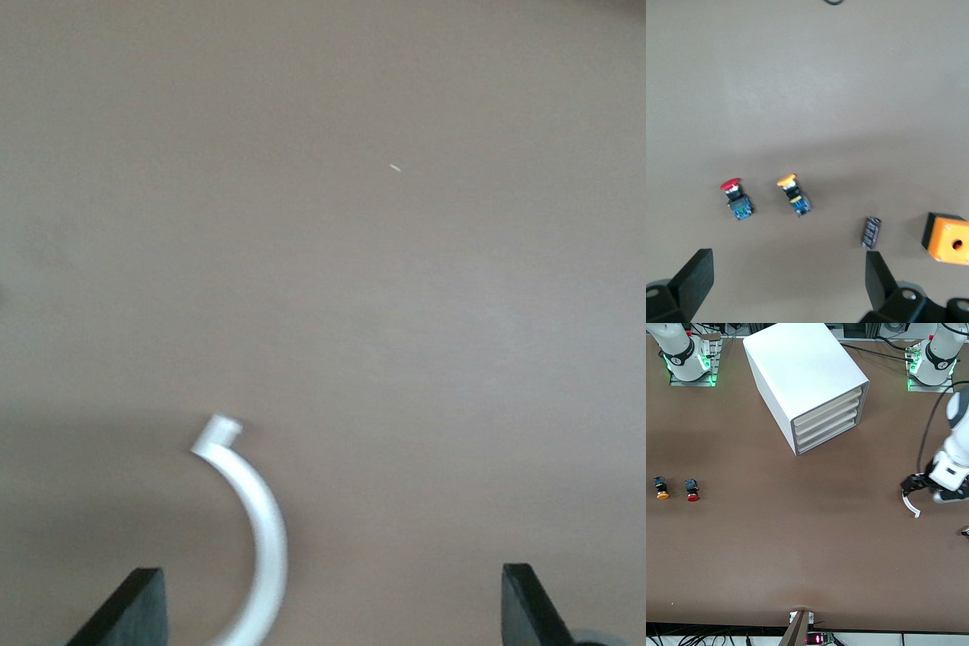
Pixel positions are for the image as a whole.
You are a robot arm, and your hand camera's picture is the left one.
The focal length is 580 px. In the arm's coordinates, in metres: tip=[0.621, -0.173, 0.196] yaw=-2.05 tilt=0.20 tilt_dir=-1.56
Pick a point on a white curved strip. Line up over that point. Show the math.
White curved strip: pixel (272, 550)
Where the gripper would land: (300, 462)
Gap right in the image ≈ -0.019 m
Gap up in the image ≈ -0.050 m
Image right, in the arm's axes = (cos(yaw), sin(yaw)) = (cos(-2.05), sin(-2.05)) = (-0.461, -0.887)
Image up, in the arm's axes = (-sin(yaw), cos(yaw)) = (0.887, -0.461)
Move = gap right * image right + gap up * image up = -0.019 * (-0.461, -0.887) + (-0.050) * (0.887, -0.461) = (-0.036, 0.040) m
New position = tip + move = (0.621, -0.173) + (-0.036, 0.040) = (0.585, -0.133) m
Distance to move = sqrt((-0.036)^2 + 0.040^2) = 0.054 m
Lined up already (within 0.02 m)? 0.054 >= 0.02, so no
